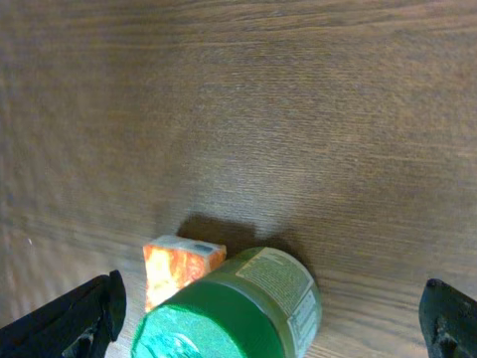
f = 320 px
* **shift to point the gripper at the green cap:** 0.02 meters to the left and 0.03 meters down
